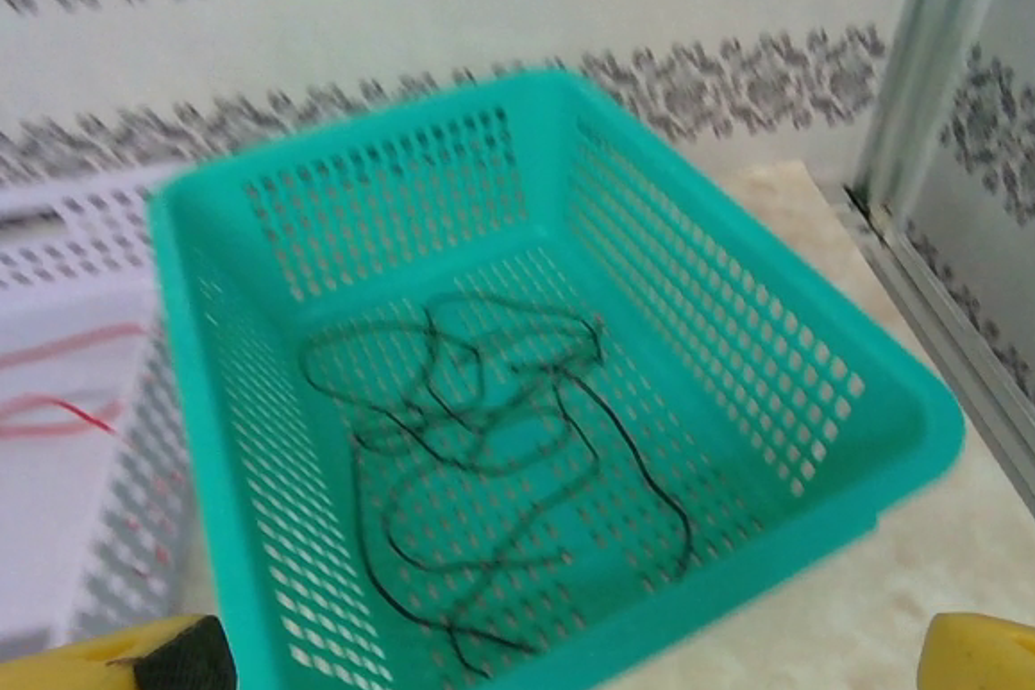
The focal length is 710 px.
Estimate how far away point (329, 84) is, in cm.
44.7
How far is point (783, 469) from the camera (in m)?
0.340
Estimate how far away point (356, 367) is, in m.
0.423
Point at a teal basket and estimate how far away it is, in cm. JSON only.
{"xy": [510, 215], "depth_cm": 48.5}
